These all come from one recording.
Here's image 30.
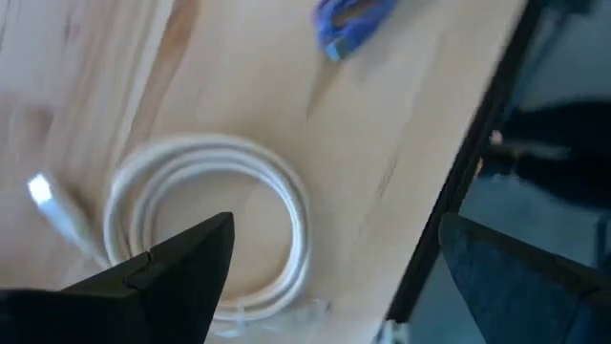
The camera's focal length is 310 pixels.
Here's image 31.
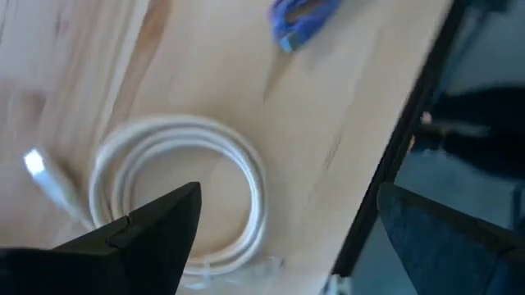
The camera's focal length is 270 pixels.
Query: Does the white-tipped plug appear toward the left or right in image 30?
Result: left
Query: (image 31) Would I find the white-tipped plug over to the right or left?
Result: left
